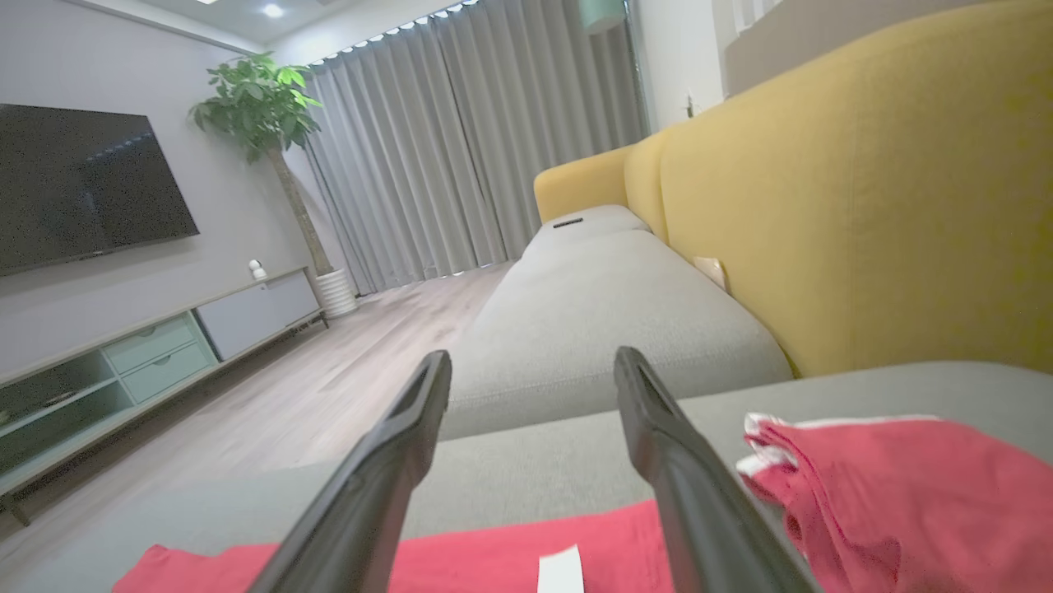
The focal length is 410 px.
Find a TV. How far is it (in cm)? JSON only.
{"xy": [93, 203], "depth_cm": 192.5}
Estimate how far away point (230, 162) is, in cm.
286.4
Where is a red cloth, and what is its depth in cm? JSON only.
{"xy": [916, 499], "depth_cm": 18.7}
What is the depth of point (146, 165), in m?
2.220
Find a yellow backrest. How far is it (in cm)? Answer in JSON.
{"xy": [857, 182], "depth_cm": 41.9}
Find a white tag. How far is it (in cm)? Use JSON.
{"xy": [564, 561], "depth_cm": 23.3}
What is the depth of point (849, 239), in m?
0.444
